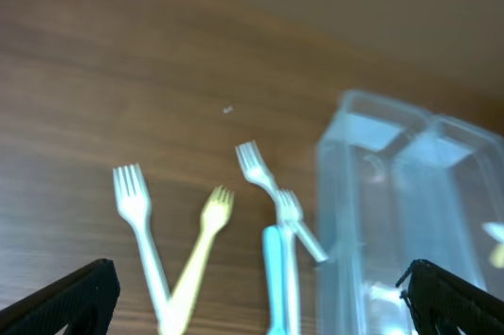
Measured against the claw, the white fork at 133,197 lies left.
For the fingertips to be even with the blue handle at 271,236, the arm must advance 20.3 cm.
The approach depth from the fingertips to the white fork at 133,197 is about 19.7 cm.
The arm's lateral step to align the jaws with the blue handle at 271,236 is 0.8 cm to the right.
